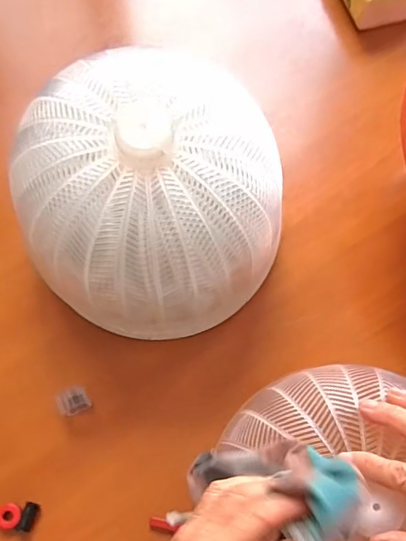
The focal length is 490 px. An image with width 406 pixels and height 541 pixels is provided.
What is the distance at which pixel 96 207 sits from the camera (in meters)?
0.391

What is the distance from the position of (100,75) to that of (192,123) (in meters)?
0.088

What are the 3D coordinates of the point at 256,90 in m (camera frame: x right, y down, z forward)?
(0.064, -0.200, 0.606)

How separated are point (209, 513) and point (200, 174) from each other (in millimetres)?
249

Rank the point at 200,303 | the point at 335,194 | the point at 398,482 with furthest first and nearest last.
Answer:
1. the point at 335,194
2. the point at 200,303
3. the point at 398,482

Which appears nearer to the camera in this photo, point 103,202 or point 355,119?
point 103,202

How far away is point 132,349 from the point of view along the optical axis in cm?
48.3

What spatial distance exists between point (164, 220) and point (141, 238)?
0.91 inches

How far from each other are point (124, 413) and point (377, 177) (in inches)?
14.19

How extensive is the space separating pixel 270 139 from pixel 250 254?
0.106m

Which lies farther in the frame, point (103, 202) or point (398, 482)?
point (103, 202)

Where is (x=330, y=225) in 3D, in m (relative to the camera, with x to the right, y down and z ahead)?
(0.136, -0.045, 0.529)

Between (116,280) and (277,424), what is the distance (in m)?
0.172

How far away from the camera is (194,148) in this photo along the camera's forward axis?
401mm

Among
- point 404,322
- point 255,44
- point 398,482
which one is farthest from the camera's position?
point 255,44

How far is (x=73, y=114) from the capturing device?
1.366ft

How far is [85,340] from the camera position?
0.494 metres

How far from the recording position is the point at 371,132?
1.865ft

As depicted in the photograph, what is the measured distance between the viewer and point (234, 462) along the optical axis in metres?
0.343

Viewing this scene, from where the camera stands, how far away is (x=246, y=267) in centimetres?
43.0

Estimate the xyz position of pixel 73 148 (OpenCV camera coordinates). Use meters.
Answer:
(-0.096, -0.088, 0.402)

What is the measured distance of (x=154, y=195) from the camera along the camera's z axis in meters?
0.383
